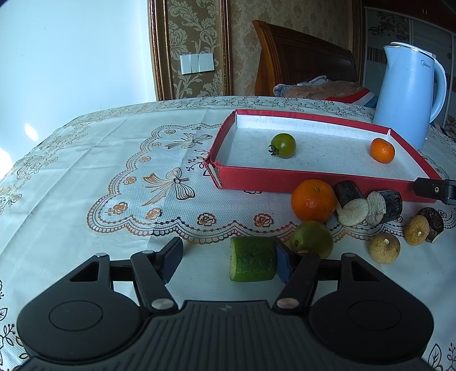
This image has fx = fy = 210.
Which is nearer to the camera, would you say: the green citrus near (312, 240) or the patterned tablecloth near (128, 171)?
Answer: green citrus
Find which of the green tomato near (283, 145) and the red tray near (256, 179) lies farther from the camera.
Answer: green tomato
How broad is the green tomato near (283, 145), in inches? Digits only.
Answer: 1.4
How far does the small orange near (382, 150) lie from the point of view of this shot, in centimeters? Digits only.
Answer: 25.8
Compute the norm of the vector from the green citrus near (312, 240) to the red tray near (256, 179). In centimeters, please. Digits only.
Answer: 8.8
